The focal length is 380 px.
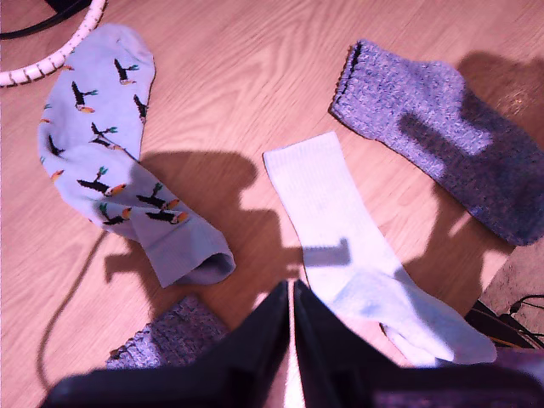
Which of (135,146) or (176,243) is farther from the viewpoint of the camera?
(135,146)

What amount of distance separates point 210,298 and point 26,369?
0.15 meters

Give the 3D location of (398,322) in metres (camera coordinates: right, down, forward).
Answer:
(0.093, 0.089, 0.300)

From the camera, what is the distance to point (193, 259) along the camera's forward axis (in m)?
0.29

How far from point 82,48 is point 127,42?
0.134 feet

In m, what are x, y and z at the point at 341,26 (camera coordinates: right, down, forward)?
(0.062, -0.177, 0.376)

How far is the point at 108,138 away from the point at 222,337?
0.630ft

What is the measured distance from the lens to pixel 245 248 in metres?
0.33

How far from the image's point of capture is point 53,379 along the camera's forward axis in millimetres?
296

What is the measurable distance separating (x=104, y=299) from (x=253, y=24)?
28.2 cm

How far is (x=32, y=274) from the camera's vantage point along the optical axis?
12.26 inches

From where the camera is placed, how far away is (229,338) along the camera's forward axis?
0.09 meters

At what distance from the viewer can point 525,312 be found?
1.07 metres

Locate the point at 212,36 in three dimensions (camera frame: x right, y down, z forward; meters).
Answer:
(-0.062, -0.163, 0.366)

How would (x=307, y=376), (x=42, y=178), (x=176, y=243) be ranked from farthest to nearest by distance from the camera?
(x=42, y=178), (x=176, y=243), (x=307, y=376)

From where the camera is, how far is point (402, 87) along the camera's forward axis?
13.49 inches

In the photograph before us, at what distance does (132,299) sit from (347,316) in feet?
0.58

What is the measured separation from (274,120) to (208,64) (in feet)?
0.27

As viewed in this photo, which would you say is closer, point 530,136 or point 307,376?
point 307,376

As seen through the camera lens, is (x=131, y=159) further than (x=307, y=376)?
Yes

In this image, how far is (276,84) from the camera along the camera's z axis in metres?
0.36

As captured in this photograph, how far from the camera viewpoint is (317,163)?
342mm

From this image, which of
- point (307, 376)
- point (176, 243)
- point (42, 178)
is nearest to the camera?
point (307, 376)
